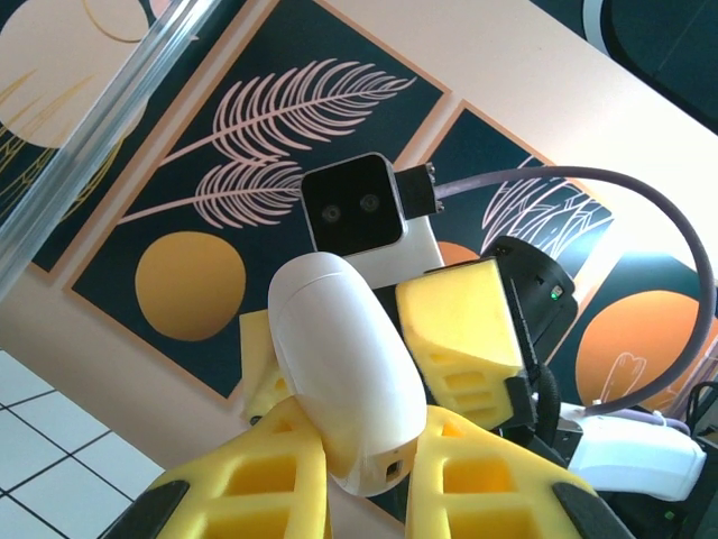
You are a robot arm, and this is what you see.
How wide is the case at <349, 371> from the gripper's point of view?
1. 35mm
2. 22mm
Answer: 2.
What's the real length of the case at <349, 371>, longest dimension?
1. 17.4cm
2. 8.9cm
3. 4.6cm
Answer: 3.
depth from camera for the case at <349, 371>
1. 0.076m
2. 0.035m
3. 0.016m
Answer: 1.
